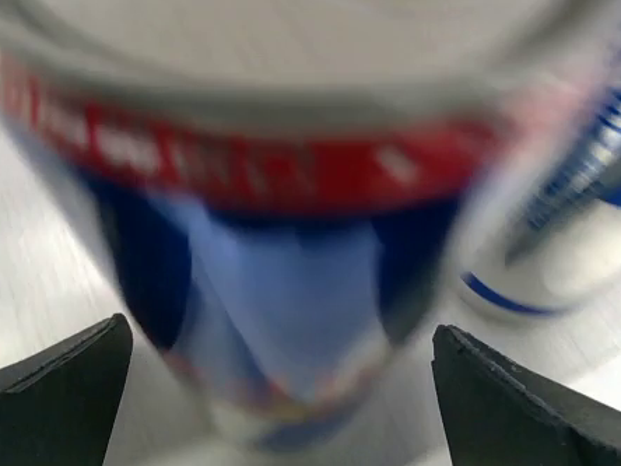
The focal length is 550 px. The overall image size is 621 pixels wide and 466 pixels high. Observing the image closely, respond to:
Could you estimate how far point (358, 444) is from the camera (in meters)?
0.144

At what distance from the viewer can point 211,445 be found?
0.141m

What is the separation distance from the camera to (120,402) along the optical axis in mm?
145

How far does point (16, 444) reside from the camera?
8.9 centimetres

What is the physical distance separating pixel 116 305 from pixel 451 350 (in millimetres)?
95

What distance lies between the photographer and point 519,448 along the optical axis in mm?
90

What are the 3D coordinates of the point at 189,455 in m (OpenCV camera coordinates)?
(-0.032, 0.059, 0.140)

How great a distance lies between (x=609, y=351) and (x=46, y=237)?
17.5 cm

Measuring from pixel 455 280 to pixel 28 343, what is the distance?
0.408 ft

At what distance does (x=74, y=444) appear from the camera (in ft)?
0.366

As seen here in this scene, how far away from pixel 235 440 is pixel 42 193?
0.101 meters

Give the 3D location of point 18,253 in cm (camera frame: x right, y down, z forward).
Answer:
(-8.9, 0.6, 16.5)

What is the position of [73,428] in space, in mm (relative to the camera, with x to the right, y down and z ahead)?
(-50, 41, 111)

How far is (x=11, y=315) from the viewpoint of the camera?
15.5 centimetres

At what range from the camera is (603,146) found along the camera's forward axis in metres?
0.099

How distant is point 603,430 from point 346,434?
3.15 inches

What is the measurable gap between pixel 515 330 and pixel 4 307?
0.495 ft

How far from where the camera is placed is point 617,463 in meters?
0.062
